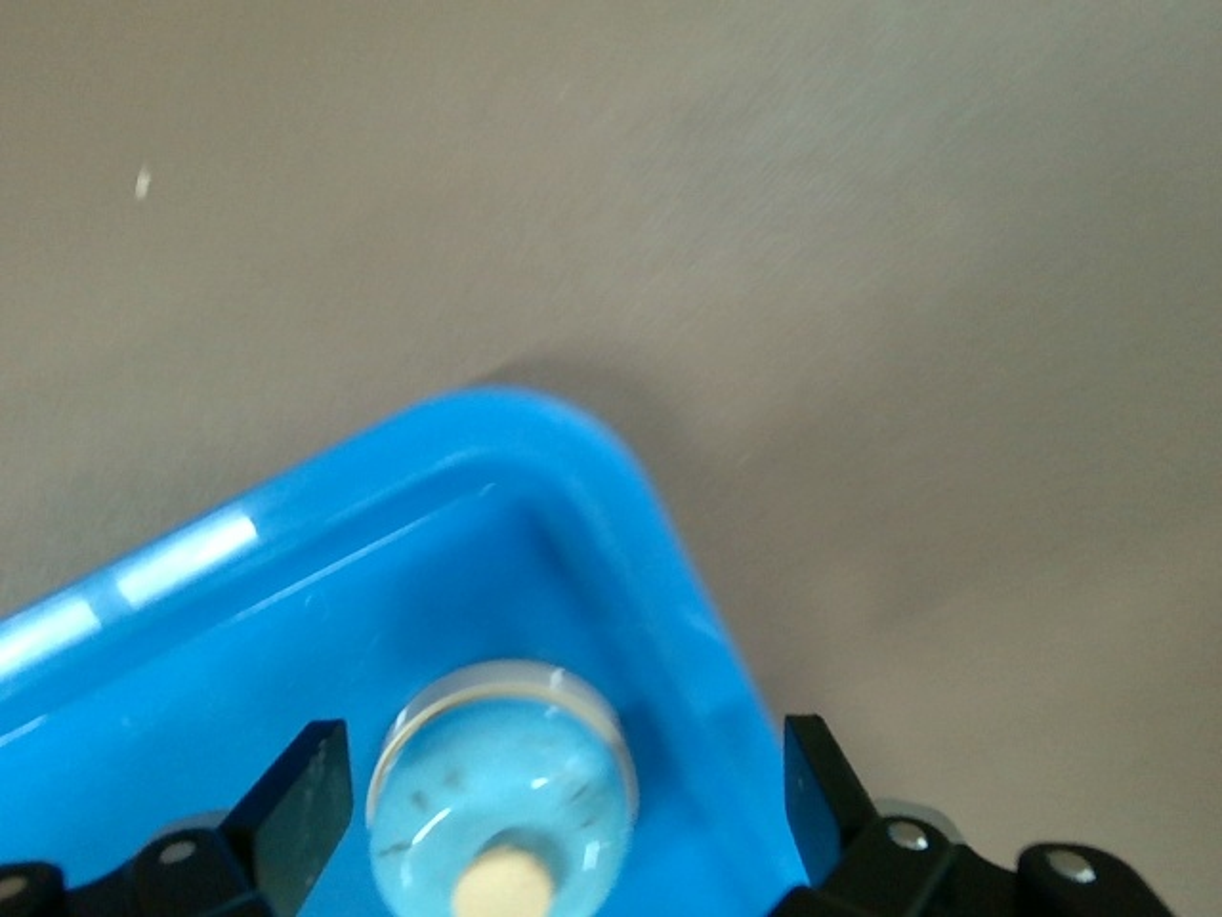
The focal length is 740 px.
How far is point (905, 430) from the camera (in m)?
0.192
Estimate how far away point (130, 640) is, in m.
0.169
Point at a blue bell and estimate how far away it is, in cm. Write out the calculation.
Pixel: (501, 791)
Opposite edges: (369, 788), (636, 788)
Size in the image = 636 - 369 = 267 px
Real size ~ 6.1 cm
Depth = focal length * real size / size in the image = 740 * 6.1 / 267 = 16.9 cm
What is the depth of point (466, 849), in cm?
15.0
